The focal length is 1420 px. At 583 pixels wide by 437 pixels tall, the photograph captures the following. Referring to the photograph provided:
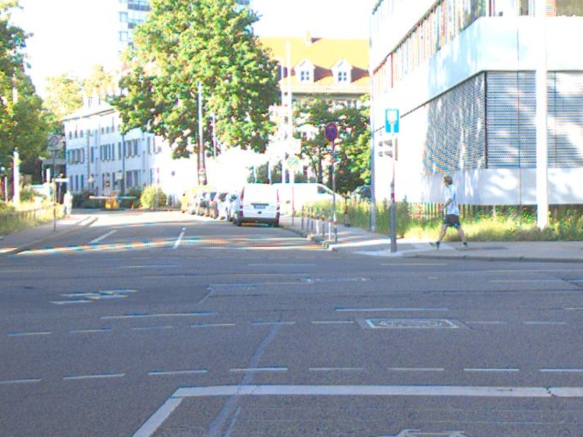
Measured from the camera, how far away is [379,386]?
37.7 ft

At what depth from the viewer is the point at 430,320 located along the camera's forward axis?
1706 centimetres

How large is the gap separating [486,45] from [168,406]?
122 ft

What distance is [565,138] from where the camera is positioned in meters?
46.7

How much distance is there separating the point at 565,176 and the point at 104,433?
3840cm

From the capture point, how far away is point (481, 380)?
11.8m

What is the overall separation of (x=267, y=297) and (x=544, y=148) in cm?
2327

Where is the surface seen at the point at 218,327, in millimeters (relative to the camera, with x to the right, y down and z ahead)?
(-821, 1196, 16420)

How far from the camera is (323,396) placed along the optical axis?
36.0ft

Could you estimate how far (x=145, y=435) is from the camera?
9346 mm

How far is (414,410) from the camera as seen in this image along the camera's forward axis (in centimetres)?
1033

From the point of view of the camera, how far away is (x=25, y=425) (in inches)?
410

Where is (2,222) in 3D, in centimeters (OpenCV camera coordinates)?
(-1130, 11, 5744)

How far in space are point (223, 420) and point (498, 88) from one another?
37.9 meters

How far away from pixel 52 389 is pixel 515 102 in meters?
36.2

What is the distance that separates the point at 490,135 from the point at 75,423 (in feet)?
123

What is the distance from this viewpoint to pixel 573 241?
3880 cm

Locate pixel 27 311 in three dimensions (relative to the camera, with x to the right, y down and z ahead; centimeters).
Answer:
(-364, 123, 2024)
